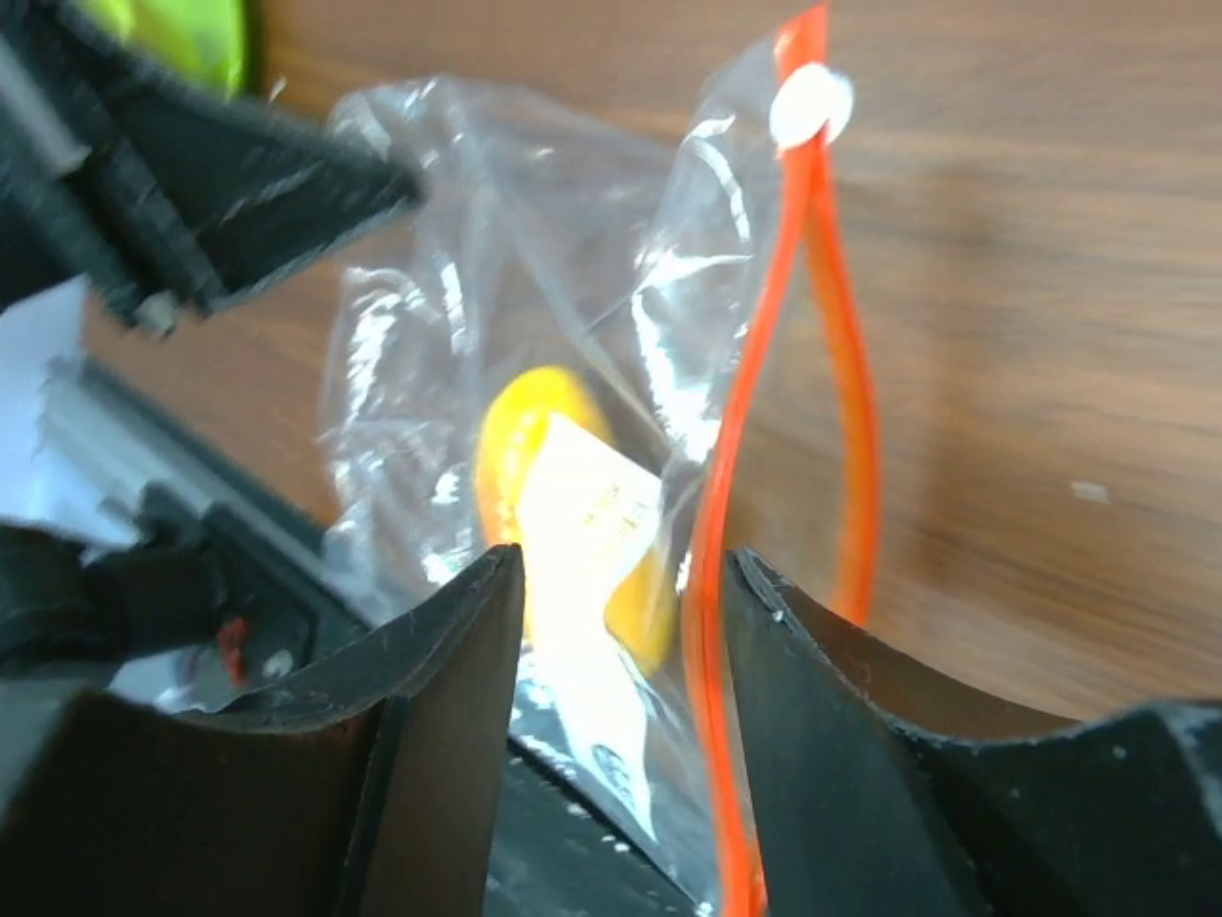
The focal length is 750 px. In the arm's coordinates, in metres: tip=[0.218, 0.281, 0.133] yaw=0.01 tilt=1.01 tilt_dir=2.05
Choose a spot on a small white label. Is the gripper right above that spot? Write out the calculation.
Small white label: pixel (592, 505)
Spot straight below the gripper: (838, 519)
Offset right in the picture ≈ -0.067 m
Offset up in the picture ≈ 0.005 m
Picture right, in the arm's axes = (cos(yaw), sin(yaw)) = (cos(0.01), sin(0.01)) = (1.000, 0.010)
Picture up, in the arm's axes = (-sin(yaw), cos(yaw)) = (-0.010, 1.000)
Move = offset right × picture right + offset up × picture up = -0.067 × (1.000, 0.010) + 0.005 × (-0.010, 1.000) = (-0.067, 0.004) m
Target = tip + move = (0.218, 0.281) + (-0.067, 0.004) = (0.151, 0.285) m
Distance to move = √((-0.067)² + 0.004²) = 0.067 m
Lined up (within 0.02 m)? 0.067 ≥ 0.02, so no
